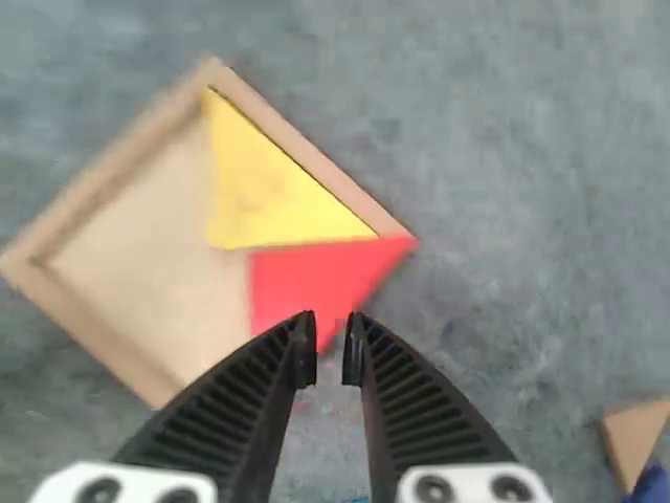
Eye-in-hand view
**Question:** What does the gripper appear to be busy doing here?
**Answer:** Fitting puzzle pieces into a tray

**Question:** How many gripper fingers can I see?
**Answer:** There are two gripper fingers.

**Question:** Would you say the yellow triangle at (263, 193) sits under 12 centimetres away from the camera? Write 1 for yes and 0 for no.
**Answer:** 0

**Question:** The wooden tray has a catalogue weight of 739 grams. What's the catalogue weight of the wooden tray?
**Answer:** 739 grams

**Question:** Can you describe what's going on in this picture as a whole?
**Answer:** A shallow wooden tray sits at an angle on a mottled grey surface, with a yellow triangular piece inside it and a red piece beside that, near the tray's corner. Two dark, ridged gripper fingers reach in from the bottom of the view. A tan piece and a bit of something blue are partly visible at the lower right.

